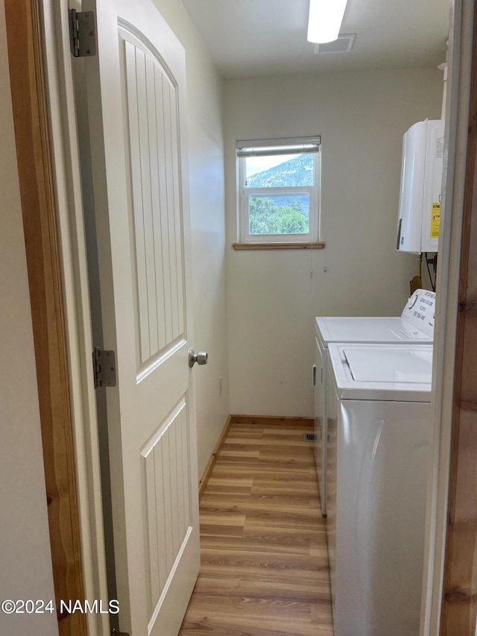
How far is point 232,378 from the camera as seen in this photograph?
10.7 ft

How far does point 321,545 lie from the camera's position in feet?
6.41

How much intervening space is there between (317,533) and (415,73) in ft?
9.23

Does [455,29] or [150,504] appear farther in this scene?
[150,504]

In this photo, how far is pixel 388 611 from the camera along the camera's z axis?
56.5 inches

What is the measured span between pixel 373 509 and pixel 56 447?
1039 mm

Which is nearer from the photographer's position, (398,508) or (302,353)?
(398,508)

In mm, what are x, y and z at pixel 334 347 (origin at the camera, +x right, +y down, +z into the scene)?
(441, 134, 1959)

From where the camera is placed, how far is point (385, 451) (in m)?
1.39

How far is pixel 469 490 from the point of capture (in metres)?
0.81

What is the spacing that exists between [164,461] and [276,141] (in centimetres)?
239

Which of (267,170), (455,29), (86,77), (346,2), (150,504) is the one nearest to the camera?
(455,29)

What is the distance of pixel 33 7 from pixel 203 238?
1650 millimetres

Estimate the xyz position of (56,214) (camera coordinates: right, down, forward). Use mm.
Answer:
(-360, -205, 842)

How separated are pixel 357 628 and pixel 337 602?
0.11 meters

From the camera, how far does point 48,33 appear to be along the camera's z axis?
81 centimetres

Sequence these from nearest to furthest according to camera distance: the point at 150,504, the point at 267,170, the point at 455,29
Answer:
the point at 455,29
the point at 150,504
the point at 267,170

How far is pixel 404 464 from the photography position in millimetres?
1383

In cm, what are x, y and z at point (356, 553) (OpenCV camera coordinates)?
(40, 79, 143)

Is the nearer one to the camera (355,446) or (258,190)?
(355,446)

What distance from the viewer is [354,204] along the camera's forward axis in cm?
295

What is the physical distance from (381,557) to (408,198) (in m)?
1.83

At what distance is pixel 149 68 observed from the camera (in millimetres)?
1196
